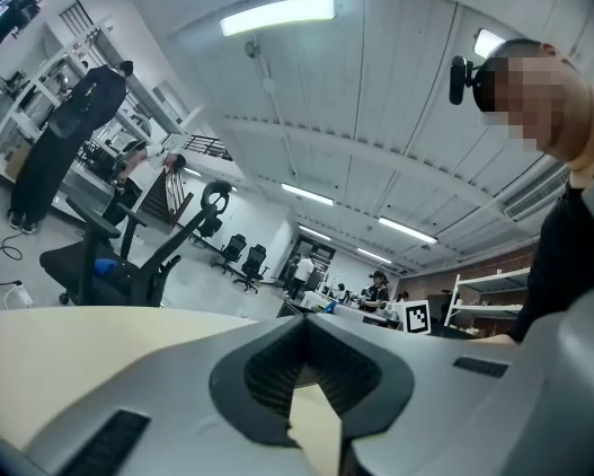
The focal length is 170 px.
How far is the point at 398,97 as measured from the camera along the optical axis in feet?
4.190

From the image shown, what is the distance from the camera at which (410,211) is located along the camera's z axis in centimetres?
296.1

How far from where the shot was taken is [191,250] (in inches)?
173.67

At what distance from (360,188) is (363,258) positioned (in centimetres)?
265.3

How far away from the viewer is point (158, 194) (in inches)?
193.10

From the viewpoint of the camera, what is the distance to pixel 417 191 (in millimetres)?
2384

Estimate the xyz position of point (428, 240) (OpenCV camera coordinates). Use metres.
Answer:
(2.513, 0.081, 2.767)

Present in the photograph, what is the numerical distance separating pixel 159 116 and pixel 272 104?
168.9cm

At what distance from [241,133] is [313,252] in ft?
12.486

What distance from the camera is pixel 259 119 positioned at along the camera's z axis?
2.511m

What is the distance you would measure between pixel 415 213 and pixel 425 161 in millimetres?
1391

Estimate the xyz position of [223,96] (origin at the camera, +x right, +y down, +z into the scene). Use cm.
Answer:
(-127.9, -241.9, 225.8)

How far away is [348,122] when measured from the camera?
1.900 m

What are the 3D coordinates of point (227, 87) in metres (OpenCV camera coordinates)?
(-1.135, -2.391, 2.041)

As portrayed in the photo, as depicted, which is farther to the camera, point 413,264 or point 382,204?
point 413,264

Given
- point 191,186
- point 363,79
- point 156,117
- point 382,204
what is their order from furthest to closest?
point 191,186
point 382,204
point 156,117
point 363,79

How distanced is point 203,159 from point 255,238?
3.501m

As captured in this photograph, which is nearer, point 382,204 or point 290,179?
point 382,204

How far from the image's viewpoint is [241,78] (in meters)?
1.804

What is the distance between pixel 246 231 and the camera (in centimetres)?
512.9

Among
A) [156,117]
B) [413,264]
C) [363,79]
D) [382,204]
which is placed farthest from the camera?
[413,264]

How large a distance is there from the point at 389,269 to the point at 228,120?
19.685 ft

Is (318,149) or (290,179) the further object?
(290,179)
